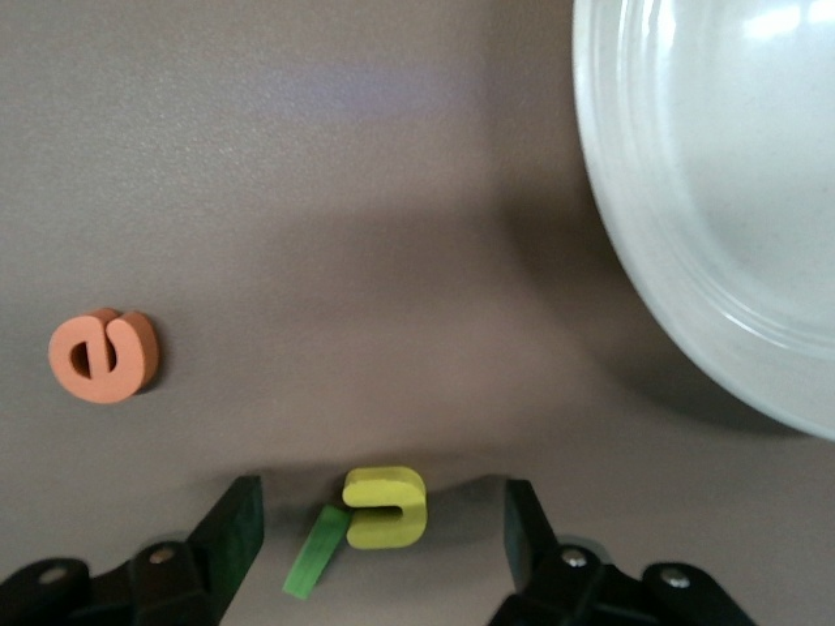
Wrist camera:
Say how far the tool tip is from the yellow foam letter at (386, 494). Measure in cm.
2.0 cm
